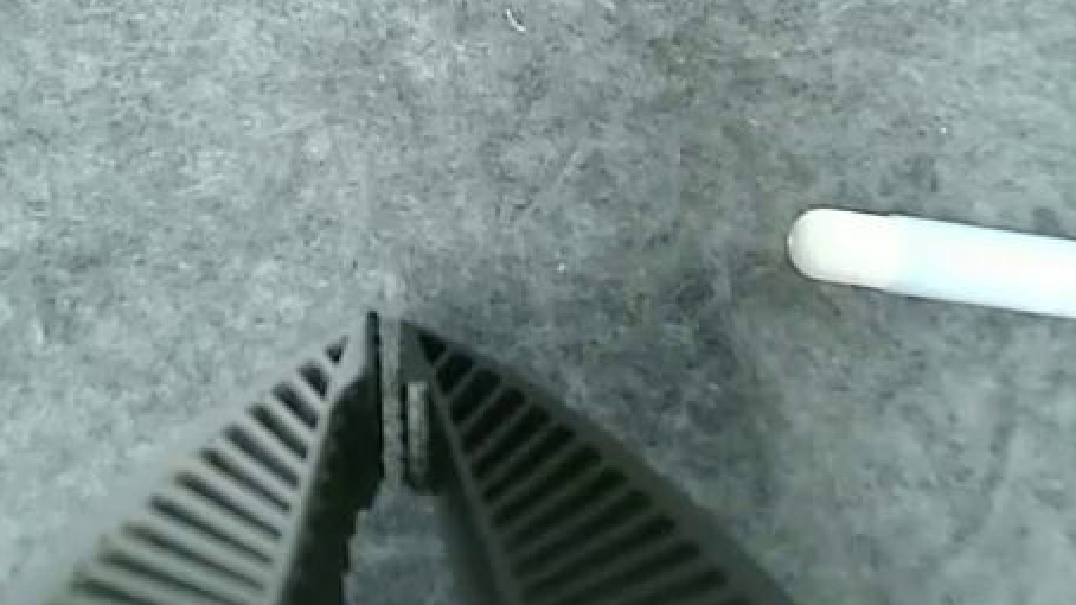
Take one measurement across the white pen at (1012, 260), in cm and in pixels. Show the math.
True size ≈ 1.2 cm
Opposite edges: (1005, 309), (1017, 234)
Size in pixels = sqrt((1017 - 1005)^2 + (309 - 234)^2) = 76 px
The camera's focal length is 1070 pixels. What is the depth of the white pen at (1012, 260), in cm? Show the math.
Distance from the camera = focal length * true size / size in pixels = 1070 * 1.2 / 76 = 16.9 cm
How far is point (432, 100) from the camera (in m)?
0.174
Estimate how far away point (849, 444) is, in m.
0.161
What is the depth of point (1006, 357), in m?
0.168
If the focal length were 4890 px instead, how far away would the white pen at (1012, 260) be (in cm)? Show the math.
Distance from the camera = focal length * true size / size in pixels = 4890 * 1.2 / 76 = 77.2 cm
